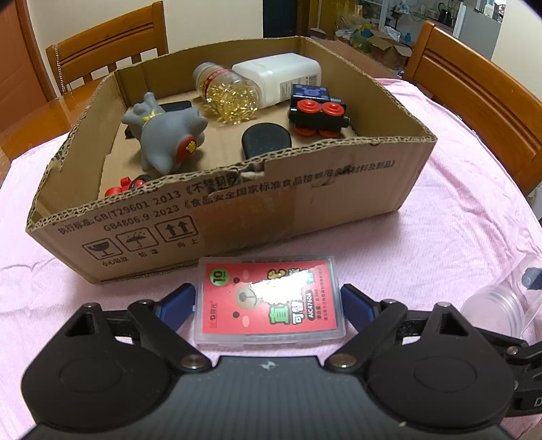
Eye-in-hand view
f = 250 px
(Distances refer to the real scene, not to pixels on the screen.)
Q: What's the as-the-crow-flies distance from the spot at pixel (326, 182) to the spot at pixel (205, 212)?
A: I get 64 mm.
Q: Estimate the distance that separates the spot at pixel (384, 142) and the spot at pixel (341, 326).
A: Close to 102 mm.
Q: i need the depth for the spot at pixel (205, 212)
A: Close to 123 mm.
Q: Estimate depth: the spot at pixel (326, 182).
A: Maybe 130 mm.
Q: The spot at pixel (424, 180) vs the spot at pixel (384, 142): is the first one nearer the camera? Answer yes or no.
A: no
Q: What is the direct line distance between the spot at pixel (165, 222) and the spot at pixel (424, 180)?
A: About 226 mm apart.
Q: If I'm looking through this camera, how far away is the spot at pixel (357, 170)?
A: Maybe 128 mm.
